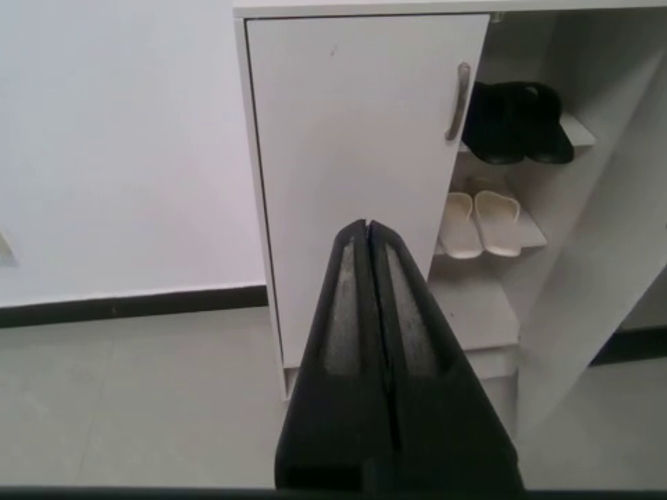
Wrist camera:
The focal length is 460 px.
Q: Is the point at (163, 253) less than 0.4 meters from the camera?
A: nope
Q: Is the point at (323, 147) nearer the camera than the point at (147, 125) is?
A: yep
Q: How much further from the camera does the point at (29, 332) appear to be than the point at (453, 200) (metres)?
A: 0.216 meters
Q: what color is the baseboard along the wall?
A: Black or very dark
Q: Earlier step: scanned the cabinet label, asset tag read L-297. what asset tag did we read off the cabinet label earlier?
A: The asset tag was L-297.
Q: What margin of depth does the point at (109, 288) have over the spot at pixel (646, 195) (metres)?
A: 0.431 meters
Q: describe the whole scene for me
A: A white cabinet stands on a pale floor next to a white wall with a dark baseboard. One side has a door with a handle, and the right side shows open shelves with a black pair of footwear above a light pair. A dark gripper with closed fingers points at the cabinet from the bottom of the view.
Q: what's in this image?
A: A white cabinet with shoes on its open shelves, seen past a dark gripper.
